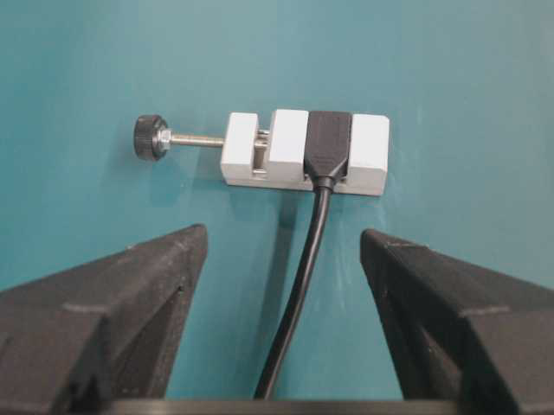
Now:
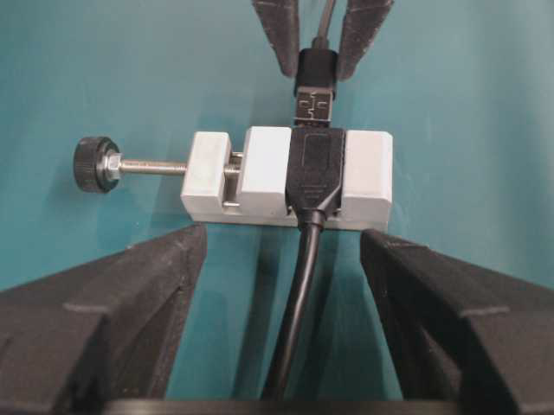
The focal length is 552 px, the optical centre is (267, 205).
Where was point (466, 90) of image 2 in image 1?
[454, 81]
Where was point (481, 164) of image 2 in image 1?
[463, 143]
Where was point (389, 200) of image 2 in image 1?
[385, 169]
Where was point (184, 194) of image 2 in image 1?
[222, 162]
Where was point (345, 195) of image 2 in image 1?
[351, 166]
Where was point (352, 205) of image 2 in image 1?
[356, 173]
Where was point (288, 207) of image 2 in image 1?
[305, 175]
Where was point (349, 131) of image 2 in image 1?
[355, 115]
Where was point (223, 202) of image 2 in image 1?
[253, 170]
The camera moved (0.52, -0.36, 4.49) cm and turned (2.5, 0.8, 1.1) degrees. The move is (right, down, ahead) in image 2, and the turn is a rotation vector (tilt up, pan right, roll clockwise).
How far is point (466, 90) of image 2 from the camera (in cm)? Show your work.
Match in image 1: (454, 81)
Lens distortion: small
Corrected for the turn = (454, 81) rotated by (-2.5, -0.8, -1.1) degrees = (442, 103)
Shift in x = 442 - 466 = -24 px
Pixels from centre = 442 - 267 = 175 px
Depth = (focal length · move right - pixels from centre · move ahead) / shift = (552 · 0.52 - 175 · 4.49) / (-24) = (287.04 - 785.75) / (-24) = -498.71 / (-24) = 20.8 cm
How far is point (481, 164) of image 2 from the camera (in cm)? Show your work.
Match in image 1: (463, 143)
Lens distortion: small
Corrected for the turn = (463, 143) rotated by (-2.5, -0.8, -1.1) degrees = (453, 164)
Shift in x = 453 - 481 = -28 px
Pixels from centre = 453 - 267 = 186 px
Depth = (focal length · move right - pixels from centre · move ahead) / shift = (552 · 0.52 - 186 · 4.49) / (-28) = (287.04 - 835.14) / (-28) = -548.1 / (-28) = 19.6 cm
